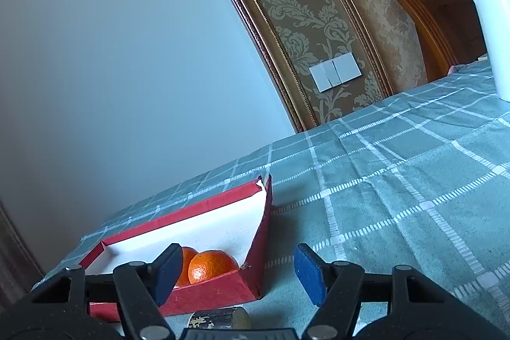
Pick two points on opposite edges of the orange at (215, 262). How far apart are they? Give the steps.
True span ≈ 3.8 cm
Endpoints: (188, 271), (231, 257)
Span in the image = √((231 - 188)² + (271 - 257)²) = 45 px
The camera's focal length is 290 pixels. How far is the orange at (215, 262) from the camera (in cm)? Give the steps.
Distance = focal length × true span / span in the image = 290 × 3.8 / 45 = 24.5 cm
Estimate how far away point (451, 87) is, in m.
0.464
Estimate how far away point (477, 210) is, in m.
0.168
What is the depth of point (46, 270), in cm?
102.8
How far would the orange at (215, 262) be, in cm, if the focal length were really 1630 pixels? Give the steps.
Distance = focal length × true span / span in the image = 1630 × 3.8 / 45 = 137.6 cm
